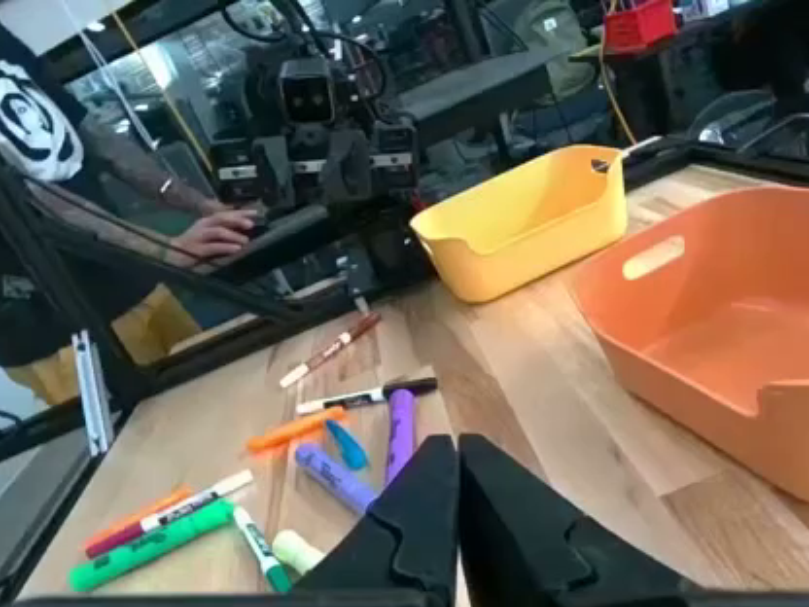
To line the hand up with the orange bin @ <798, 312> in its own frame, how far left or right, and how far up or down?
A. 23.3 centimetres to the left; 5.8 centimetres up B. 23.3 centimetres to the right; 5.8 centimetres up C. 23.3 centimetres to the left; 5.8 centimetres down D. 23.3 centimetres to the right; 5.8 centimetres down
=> D
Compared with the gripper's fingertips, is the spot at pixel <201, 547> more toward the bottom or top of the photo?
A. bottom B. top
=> A
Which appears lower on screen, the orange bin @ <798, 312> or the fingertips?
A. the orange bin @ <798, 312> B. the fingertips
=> B
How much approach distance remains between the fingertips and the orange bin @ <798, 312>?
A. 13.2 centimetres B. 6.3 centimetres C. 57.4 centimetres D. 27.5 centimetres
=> D
